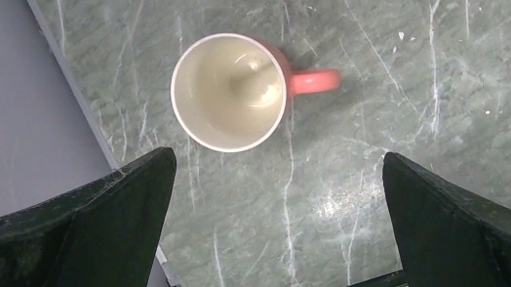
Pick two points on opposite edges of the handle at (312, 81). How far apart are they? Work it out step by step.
True size ≈ 3.4 cm
Edge pixels: (291, 83), (339, 79)
Apparent size = sqrt((339 - 291)^2 + (83 - 79)^2) = 48 px
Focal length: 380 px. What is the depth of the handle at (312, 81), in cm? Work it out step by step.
Depth = focal length * true size / apparent size = 380 * 3.4 / 48 = 26.9 cm
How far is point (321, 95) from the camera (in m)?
0.35
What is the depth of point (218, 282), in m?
0.41
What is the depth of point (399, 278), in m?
0.38
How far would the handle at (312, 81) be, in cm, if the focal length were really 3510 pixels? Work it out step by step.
Depth = focal length * true size / apparent size = 3510 * 3.4 / 48 = 248.6 cm
